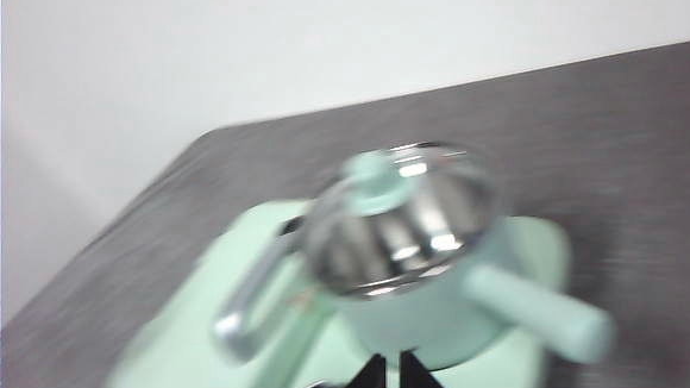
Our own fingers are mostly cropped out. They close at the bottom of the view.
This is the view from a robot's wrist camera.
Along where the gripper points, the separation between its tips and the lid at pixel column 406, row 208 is 25 centimetres.
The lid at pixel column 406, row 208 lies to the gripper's right.
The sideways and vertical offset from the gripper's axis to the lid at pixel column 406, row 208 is 1 centimetre to the right and 4 centimetres down.
